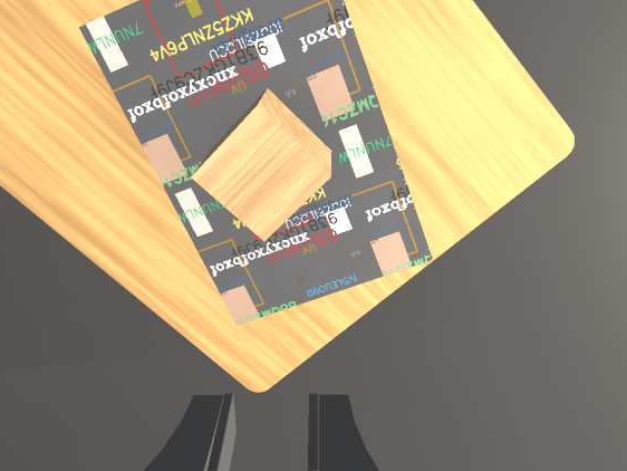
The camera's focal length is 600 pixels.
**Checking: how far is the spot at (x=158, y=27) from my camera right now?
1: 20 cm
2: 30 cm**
2: 30 cm

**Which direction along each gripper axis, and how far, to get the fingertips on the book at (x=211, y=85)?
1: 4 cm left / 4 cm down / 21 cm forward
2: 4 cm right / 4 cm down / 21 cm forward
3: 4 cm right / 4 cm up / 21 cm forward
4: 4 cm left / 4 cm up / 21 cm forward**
4: 4 cm left / 4 cm up / 21 cm forward

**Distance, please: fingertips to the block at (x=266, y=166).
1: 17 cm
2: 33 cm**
1: 17 cm

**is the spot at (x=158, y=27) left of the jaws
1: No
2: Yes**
2: Yes

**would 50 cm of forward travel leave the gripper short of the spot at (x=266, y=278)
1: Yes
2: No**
2: No

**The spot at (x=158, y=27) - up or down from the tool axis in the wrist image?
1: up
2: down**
1: up

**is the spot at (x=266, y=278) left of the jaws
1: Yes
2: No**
1: Yes

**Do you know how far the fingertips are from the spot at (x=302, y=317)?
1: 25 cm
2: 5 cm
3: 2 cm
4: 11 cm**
1: 25 cm

